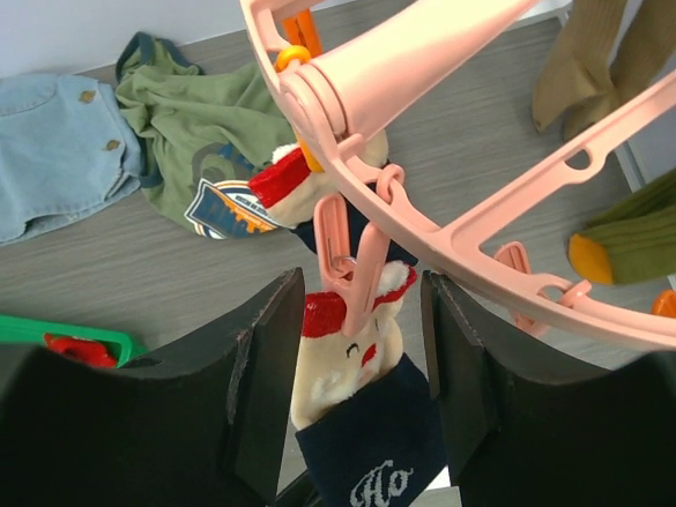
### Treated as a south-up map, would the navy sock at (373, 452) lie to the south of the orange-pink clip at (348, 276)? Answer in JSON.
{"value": "no"}

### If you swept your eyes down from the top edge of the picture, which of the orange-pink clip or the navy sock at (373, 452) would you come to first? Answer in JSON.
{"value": "the orange-pink clip"}

